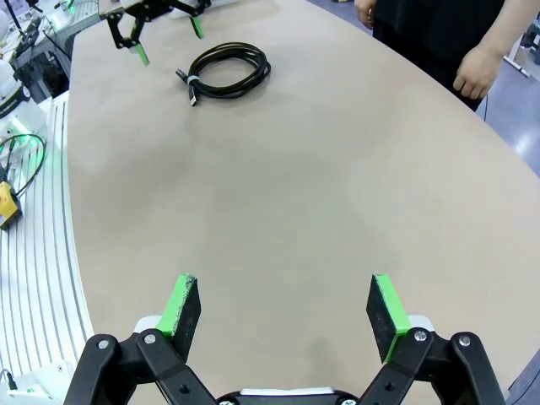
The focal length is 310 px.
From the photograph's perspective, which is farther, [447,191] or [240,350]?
[447,191]

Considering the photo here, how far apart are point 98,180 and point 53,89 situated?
2271 mm

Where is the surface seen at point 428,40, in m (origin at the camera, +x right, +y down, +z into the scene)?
(0.385, -0.417, 0.596)

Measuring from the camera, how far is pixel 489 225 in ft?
0.97

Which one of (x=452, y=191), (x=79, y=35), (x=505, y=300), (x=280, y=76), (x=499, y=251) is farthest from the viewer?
(x=79, y=35)

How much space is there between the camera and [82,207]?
0.35 m

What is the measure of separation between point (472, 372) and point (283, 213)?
263mm

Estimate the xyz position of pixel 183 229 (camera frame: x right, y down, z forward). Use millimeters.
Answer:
(-95, 20, 323)

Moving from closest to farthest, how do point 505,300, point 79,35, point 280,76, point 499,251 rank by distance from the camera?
point 505,300, point 499,251, point 280,76, point 79,35

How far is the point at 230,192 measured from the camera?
343mm

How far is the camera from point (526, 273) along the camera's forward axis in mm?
260

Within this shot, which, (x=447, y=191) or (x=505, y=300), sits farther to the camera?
(x=447, y=191)

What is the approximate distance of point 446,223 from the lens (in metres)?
0.30

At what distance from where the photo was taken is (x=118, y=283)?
29.4 centimetres

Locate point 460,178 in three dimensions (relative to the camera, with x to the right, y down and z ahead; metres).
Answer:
(0.239, -0.040, 0.333)

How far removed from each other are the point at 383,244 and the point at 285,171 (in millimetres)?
139

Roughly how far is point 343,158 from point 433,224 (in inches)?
5.20

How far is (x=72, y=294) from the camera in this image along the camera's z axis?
43.7 cm

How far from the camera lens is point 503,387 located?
20.2cm

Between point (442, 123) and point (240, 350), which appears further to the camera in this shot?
point (442, 123)

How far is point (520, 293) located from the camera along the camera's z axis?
0.25 meters

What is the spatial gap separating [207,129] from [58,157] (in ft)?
1.61

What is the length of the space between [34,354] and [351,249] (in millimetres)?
550
